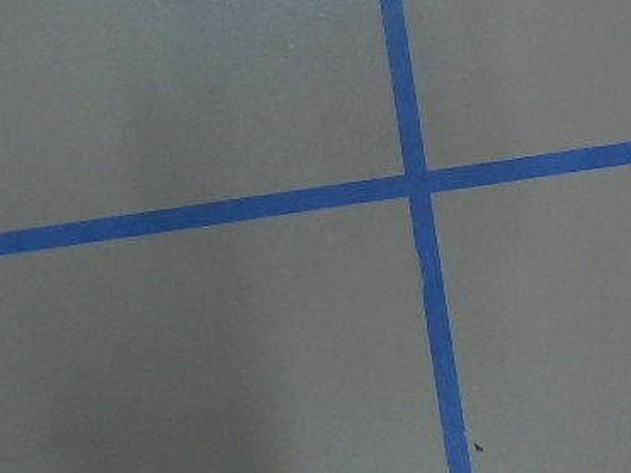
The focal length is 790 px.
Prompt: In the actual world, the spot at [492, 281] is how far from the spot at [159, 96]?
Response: My estimate is 17.1cm.

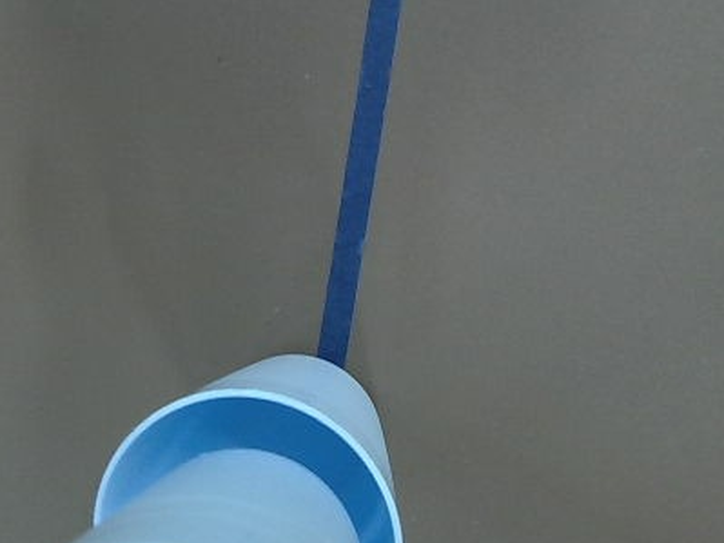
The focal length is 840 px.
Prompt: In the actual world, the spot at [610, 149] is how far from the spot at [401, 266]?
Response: My estimate is 7.4cm.

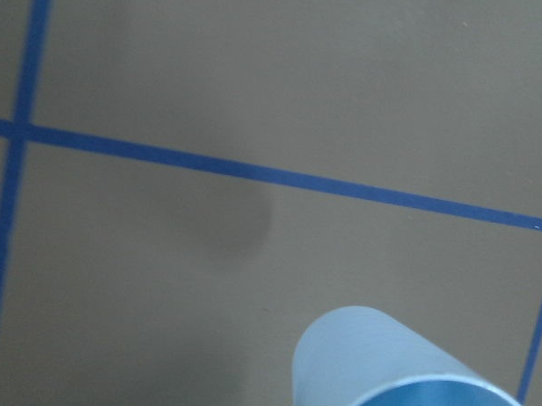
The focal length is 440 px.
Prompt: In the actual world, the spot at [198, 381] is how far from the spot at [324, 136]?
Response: My estimate is 18.5cm.

